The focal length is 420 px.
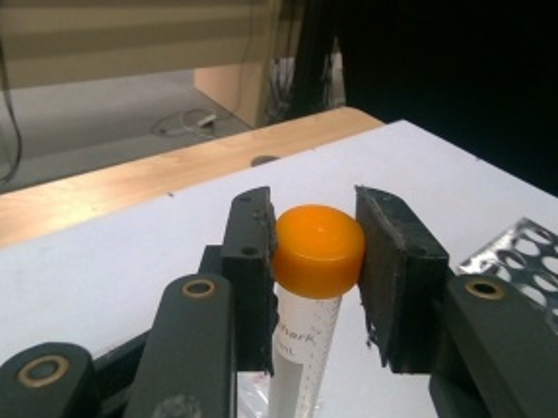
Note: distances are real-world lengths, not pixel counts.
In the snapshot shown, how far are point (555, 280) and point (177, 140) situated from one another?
5.794 feet

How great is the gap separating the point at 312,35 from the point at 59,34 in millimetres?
826

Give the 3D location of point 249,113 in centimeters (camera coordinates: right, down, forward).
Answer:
(-13.7, -44.5, 198.3)

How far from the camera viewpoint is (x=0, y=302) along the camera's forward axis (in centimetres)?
28.6

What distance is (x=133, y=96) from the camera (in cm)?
219.7

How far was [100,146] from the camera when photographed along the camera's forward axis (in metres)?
1.76

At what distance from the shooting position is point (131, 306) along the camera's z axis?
0.986ft

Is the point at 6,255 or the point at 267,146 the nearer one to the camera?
the point at 6,255

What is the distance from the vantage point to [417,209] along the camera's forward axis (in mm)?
457

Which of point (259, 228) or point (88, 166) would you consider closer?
point (259, 228)

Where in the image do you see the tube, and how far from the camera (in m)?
[300, 356], 0.110 m

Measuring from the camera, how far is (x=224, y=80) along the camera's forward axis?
2.06 m

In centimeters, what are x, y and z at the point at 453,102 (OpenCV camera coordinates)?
(50.0, -30.5, 122.0)

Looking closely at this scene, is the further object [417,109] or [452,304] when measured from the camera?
[417,109]

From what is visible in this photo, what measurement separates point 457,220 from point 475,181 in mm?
99

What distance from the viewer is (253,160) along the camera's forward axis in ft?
1.74

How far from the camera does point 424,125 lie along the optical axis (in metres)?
1.33

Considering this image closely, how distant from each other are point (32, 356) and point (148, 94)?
2.36 metres
